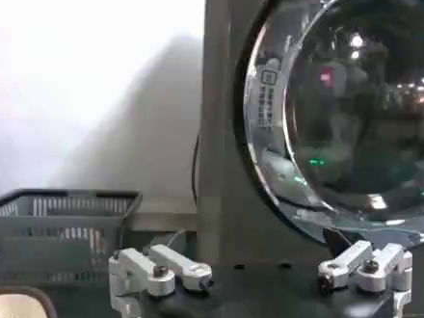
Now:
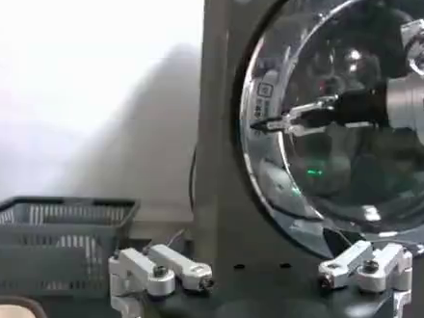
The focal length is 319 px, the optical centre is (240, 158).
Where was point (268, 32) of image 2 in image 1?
[270, 18]
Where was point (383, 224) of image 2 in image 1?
[388, 212]
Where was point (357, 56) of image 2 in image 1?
[361, 43]
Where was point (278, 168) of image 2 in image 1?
[281, 157]
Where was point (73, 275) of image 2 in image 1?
[78, 266]
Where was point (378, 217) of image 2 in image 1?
[384, 205]
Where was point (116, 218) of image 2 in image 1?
[119, 210]
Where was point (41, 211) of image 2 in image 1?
[45, 204]
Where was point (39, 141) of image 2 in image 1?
[41, 134]
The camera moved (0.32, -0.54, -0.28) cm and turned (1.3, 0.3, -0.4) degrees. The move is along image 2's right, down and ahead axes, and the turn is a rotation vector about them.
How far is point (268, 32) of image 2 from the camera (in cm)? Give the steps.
Match in image 1: (270, 18)
Lens distortion: small
Without the rotation = (270, 18) rotated by (-1.3, -0.3, 0.4) degrees = (269, 27)
Disparity in y = 27 - 32 = -5 px, too small to triangulate
Estimated depth ≈ 51.4 cm
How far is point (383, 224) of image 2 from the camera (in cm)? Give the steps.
Match in image 1: (388, 212)
Lens distortion: small
Without the rotation = (388, 212) rotated by (-1.3, -0.3, 0.4) degrees = (386, 220)
Disparity in y = 220 - 224 = -4 px, too small to triangulate
Estimated depth ≈ 57.1 cm
